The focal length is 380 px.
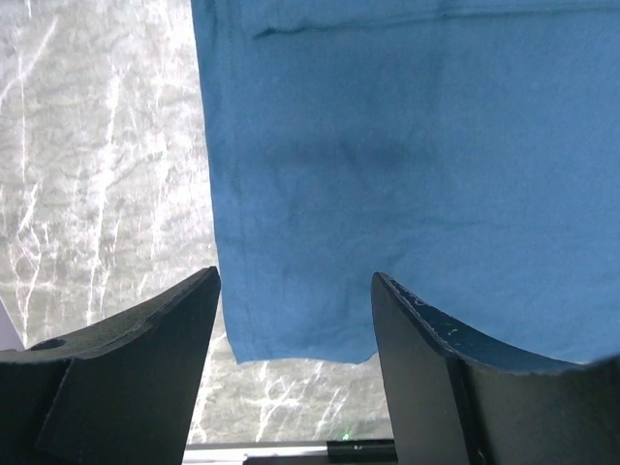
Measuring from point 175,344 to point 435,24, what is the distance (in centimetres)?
20.3

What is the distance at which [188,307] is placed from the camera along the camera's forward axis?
4.49 inches

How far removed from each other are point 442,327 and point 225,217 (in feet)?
0.61

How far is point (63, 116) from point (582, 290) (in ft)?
1.20

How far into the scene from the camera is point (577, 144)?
0.746 feet

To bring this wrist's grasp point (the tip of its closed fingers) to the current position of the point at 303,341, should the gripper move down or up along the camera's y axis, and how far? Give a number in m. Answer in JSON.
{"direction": "down", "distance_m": 0.064}

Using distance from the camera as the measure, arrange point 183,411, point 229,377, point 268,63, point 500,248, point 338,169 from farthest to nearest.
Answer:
point 229,377 → point 500,248 → point 338,169 → point 268,63 → point 183,411

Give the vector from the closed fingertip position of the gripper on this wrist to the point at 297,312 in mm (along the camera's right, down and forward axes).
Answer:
(-2, 40, 132)

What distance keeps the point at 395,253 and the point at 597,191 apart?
0.436ft

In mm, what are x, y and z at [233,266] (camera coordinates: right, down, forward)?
(-52, 22, 267)

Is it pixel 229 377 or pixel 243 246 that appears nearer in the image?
pixel 243 246

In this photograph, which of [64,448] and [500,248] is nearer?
[64,448]

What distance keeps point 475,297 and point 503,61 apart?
0.517ft

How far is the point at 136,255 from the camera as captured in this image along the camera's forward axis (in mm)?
265

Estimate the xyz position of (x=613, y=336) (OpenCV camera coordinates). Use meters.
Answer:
(0.234, 0.078, 0.288)

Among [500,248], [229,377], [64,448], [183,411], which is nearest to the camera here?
[64,448]

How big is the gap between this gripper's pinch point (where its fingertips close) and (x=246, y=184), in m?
0.11

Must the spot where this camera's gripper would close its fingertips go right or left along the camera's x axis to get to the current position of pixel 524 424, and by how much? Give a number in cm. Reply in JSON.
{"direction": "right", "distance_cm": 3.4}

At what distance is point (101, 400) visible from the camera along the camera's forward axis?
6.8 cm

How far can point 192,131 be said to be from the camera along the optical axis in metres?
0.23

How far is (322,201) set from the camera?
246 millimetres

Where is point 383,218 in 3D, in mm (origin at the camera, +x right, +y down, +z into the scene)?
(49, -11, 250)

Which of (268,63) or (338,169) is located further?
(338,169)

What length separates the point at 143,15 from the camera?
0.20 meters

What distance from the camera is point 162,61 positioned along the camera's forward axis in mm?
212

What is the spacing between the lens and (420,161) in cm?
23.4

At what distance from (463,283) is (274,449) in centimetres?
23.1
